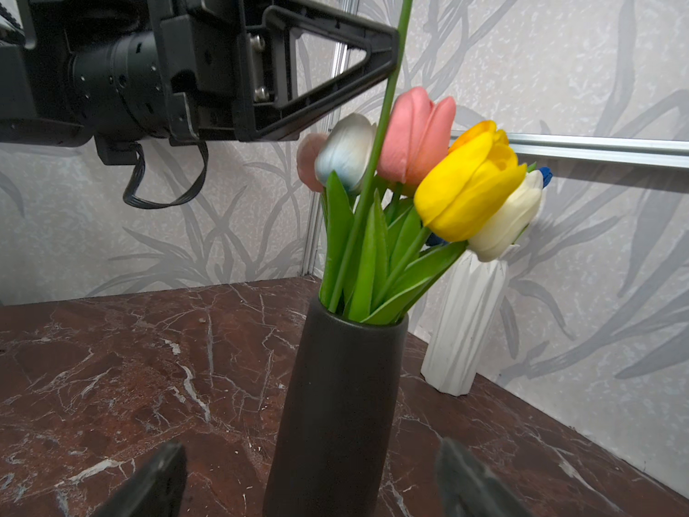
Would sliding the white ribbed vase at x=476, y=285 a little leftward in the image bring it nearer to the black vase at x=333, y=438?
[a] no [b] yes

[b]

In a left-right mirrored copy of this photo, which side shows the white ribbed vase at x=476, y=285, left or right?
[a] left [b] right

[a]

